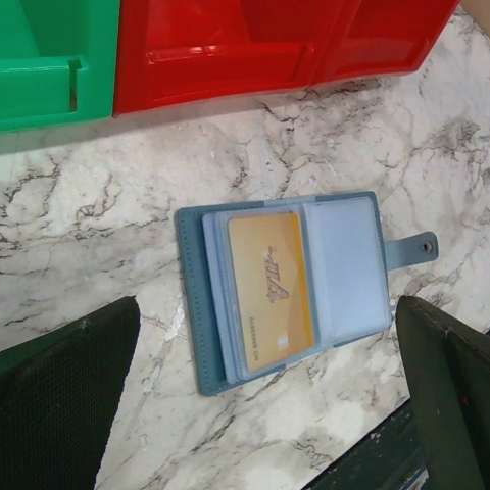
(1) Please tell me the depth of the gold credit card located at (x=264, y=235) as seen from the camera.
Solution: 26.0 cm.
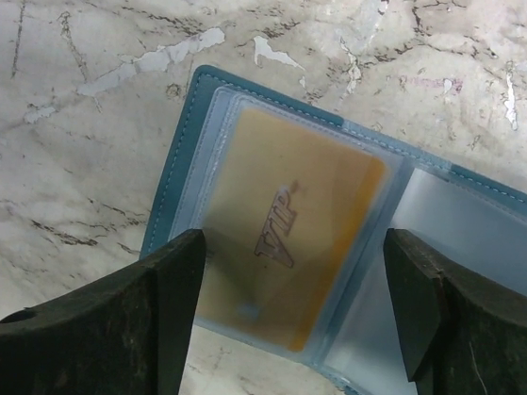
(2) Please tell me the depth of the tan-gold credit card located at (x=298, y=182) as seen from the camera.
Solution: 15.3 cm.
